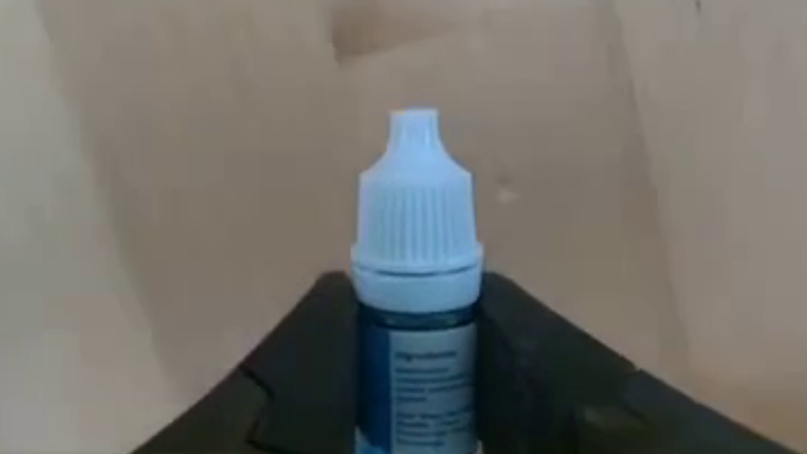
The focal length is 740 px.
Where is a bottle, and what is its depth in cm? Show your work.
Location: (414, 251)
Edge pixels: (358, 295), (478, 295)
Apparent span = 478 - 358 = 120 px
Actual span ~ 1.5 cm
Depth = focal length * actual span / apparent span = 740 * 1.5 / 120 = 9.2 cm
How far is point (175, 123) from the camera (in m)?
0.127
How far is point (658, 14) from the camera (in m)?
0.122
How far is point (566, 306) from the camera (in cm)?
13.2
